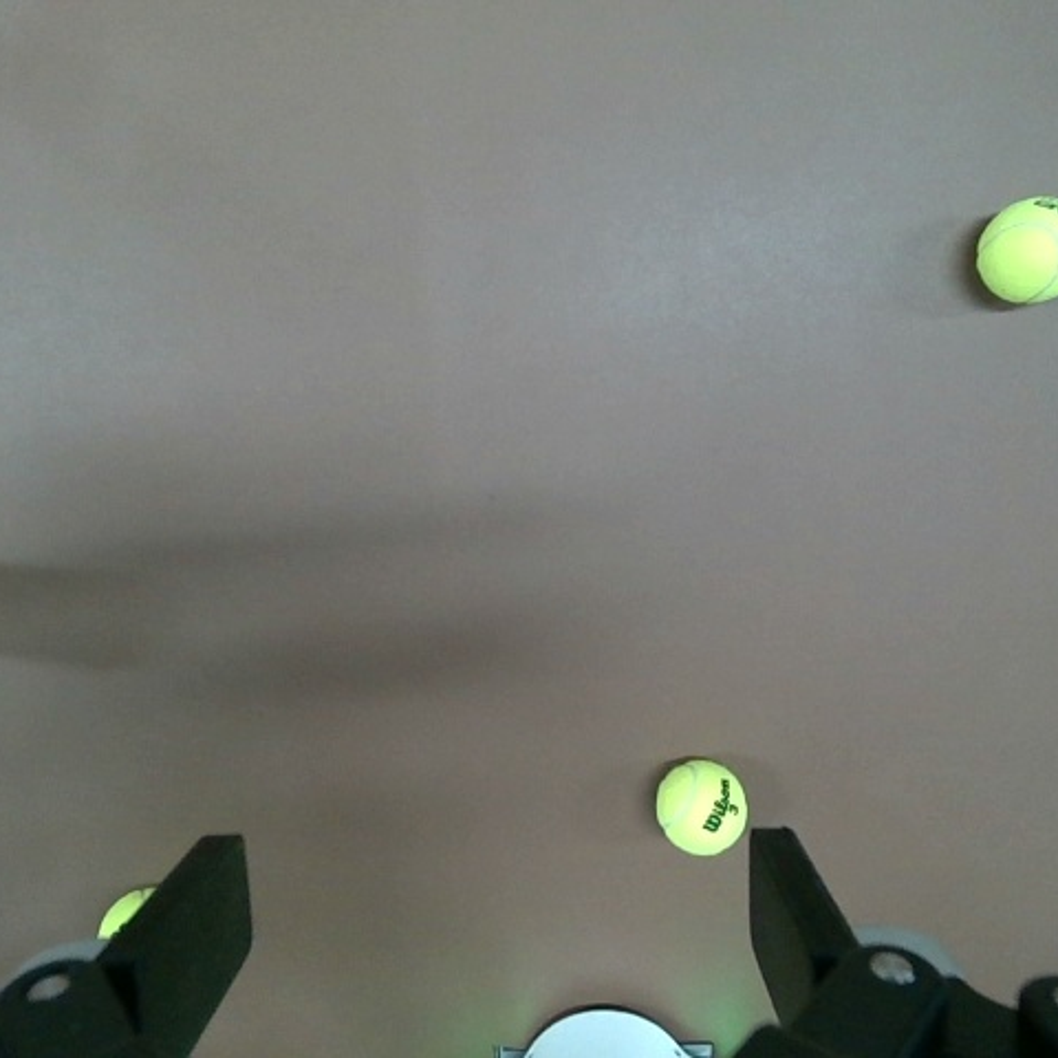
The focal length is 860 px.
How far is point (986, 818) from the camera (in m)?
0.68
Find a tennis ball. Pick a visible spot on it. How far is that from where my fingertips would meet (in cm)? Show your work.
Where the fingertips would meet: at (500, 843), depth ~ 16.4 cm
Tennis ball: at (1039, 243), depth ~ 54.4 cm
Ahead = object depth - fingertip depth = 54.4 - 16.4 = 38.0 cm
Right of the fingertips ~ 32.2 cm
Down from the fingertips ~ -24.6 cm
Distance = sqrt(ahead**2 + right**2 + down**2) = sqrt(38.0**2 + 32.2**2 + (-24.6)**2) = 55.6 cm
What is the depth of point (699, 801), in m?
0.63
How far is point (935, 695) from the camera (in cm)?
65.7
